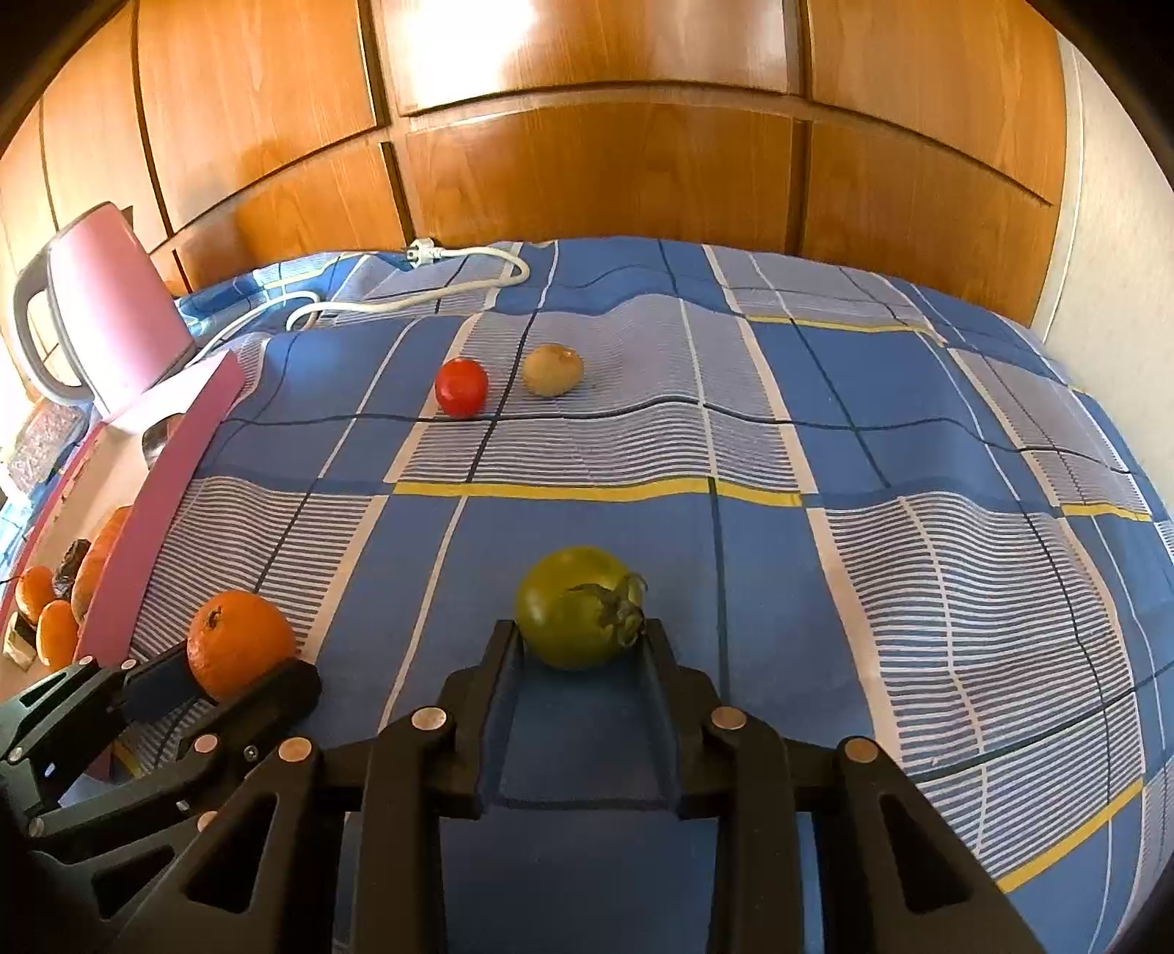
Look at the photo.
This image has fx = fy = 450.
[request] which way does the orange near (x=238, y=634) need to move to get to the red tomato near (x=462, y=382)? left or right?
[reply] right
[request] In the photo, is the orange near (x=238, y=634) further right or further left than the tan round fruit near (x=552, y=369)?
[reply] left
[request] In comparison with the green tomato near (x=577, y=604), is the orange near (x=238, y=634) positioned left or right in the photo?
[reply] left
